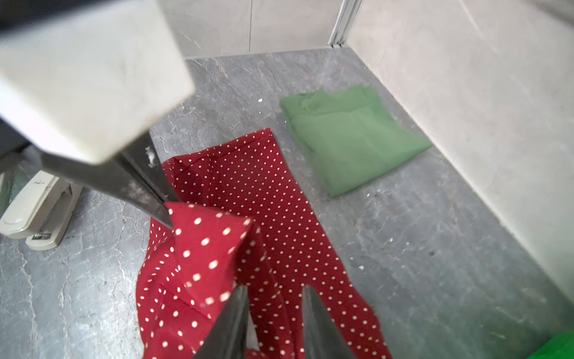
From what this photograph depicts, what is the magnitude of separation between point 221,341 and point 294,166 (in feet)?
0.964

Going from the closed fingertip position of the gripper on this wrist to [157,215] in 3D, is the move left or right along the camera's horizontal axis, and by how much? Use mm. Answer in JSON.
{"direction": "left", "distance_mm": 76}

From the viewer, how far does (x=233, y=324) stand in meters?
0.073

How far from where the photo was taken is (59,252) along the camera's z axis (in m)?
0.233

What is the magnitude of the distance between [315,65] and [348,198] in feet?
1.096

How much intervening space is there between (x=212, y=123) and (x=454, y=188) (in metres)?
0.459

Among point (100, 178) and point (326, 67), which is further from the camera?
point (326, 67)

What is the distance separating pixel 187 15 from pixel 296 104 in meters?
0.319

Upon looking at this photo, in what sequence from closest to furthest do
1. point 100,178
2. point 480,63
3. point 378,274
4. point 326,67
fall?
point 100,178, point 378,274, point 480,63, point 326,67

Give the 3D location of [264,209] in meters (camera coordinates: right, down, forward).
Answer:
(-0.019, 0.040, 0.294)

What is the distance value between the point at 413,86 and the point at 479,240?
0.317 metres

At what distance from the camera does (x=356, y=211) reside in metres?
0.319

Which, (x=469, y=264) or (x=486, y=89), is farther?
(x=486, y=89)

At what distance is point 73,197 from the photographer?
256 mm

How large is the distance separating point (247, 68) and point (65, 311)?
459mm

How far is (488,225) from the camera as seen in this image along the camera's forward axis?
344mm

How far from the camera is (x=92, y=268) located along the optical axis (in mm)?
231

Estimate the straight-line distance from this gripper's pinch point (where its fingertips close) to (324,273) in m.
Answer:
0.188

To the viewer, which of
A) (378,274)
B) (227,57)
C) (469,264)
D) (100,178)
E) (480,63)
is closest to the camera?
(100,178)

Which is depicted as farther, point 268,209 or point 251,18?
point 251,18

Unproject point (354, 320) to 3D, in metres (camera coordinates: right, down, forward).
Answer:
(0.092, 0.154, 0.235)

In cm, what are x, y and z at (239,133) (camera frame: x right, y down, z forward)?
(-6.7, -7.7, 36.0)

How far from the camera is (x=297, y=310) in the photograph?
23.5 centimetres

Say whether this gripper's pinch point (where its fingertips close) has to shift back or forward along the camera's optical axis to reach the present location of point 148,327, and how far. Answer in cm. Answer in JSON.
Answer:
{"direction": "forward", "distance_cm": 9.3}

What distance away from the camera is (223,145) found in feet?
1.074

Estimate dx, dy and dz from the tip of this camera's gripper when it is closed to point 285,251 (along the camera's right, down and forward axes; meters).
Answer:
(0.012, 0.039, 0.173)

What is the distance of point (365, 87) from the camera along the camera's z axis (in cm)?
45.3
